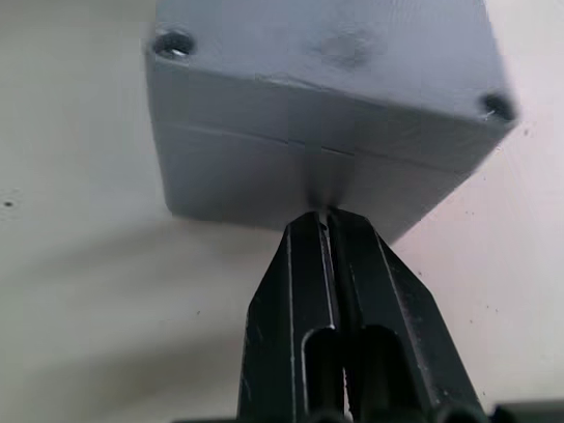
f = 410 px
The distance from the camera to the point at <452, 29> is eight centimetres.
The point at <261, 32> lies at roughly seven centimetres from the camera.
From where the picture was taken, the point at <71, 353> is about nine centimetres away.
